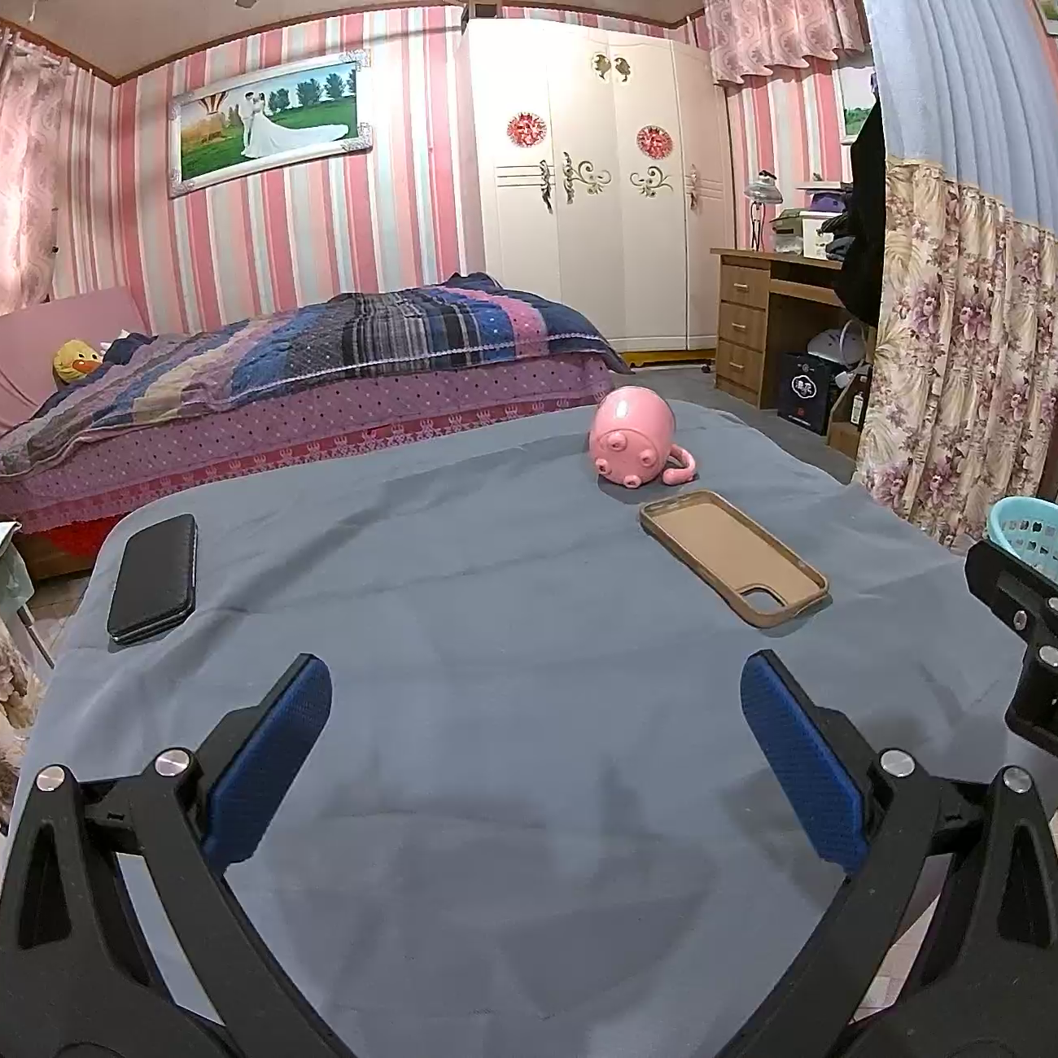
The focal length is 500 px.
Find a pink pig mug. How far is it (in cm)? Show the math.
Pixel: (630, 442)
Edge pixels: (588, 440), (672, 434)
Apparent size = sqrt((672 - 588)^2 + (440 - 434)^2) = 84 px
Physical size ≈ 7.6 cm
Depth = focal length * physical size / apparent size = 500 * 7.6 / 84 = 45.2 cm
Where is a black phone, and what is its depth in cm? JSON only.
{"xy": [159, 560], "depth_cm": 33.8}
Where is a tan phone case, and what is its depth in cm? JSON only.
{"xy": [729, 548], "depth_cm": 34.4}
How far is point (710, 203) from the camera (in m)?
2.451
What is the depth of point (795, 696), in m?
0.087
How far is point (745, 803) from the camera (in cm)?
18.1
